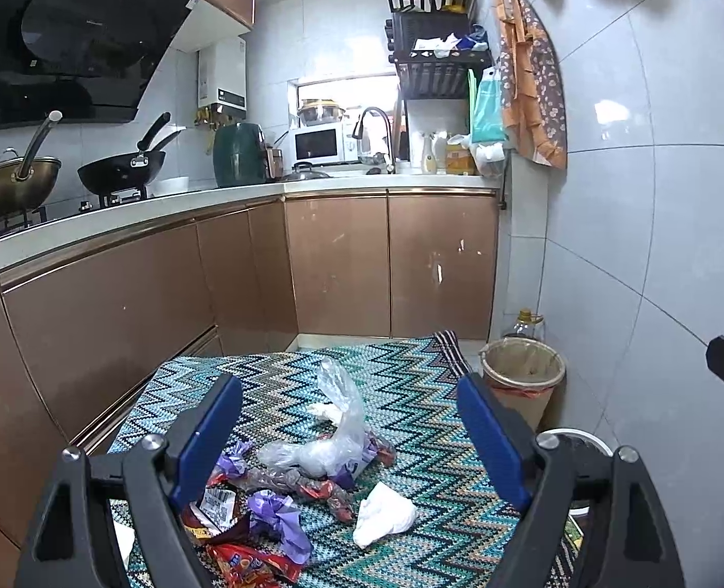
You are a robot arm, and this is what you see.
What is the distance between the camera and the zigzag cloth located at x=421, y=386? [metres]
Roughly 0.50 metres.
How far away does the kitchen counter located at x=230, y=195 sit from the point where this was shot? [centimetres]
Roughly 90 centimetres.
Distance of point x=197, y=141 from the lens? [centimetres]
Roughly 142 centimetres.
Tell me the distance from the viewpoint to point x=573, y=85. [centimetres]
Roughly 60 centimetres.
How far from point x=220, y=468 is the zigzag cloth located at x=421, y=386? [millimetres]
Roughly 332 millimetres.
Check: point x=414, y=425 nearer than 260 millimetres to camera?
Nope.
